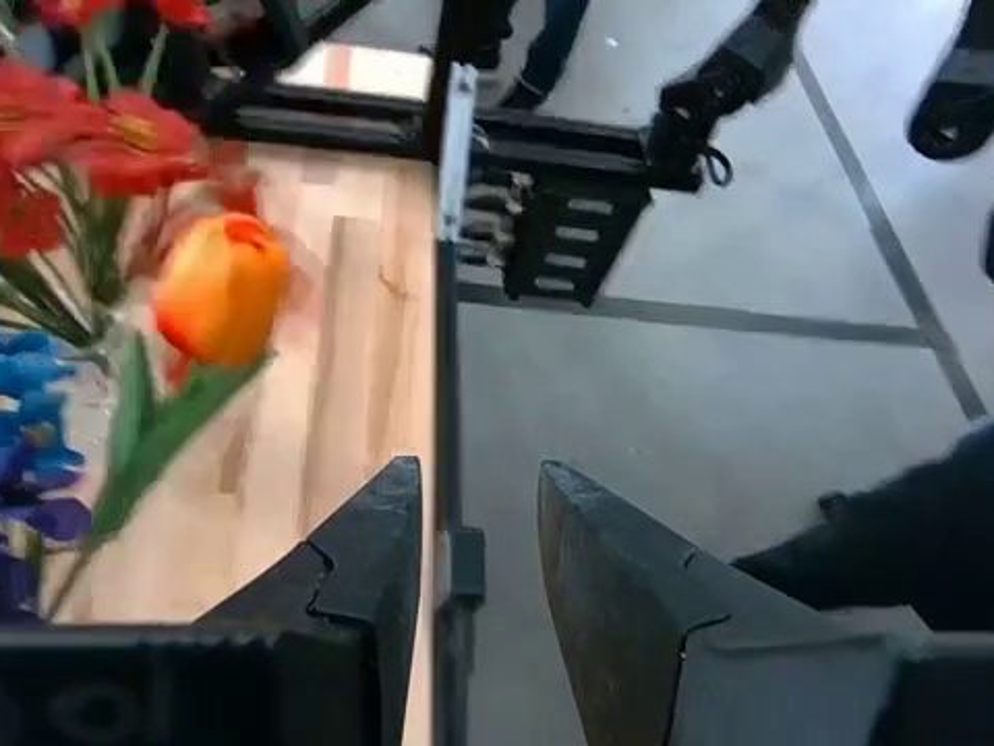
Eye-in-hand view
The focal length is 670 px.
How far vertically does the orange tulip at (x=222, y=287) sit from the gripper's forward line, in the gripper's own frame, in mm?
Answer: 17mm up
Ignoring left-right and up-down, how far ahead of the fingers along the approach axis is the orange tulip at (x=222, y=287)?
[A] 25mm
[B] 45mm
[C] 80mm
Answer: C
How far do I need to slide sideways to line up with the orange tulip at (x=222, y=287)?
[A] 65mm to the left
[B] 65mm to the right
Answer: A
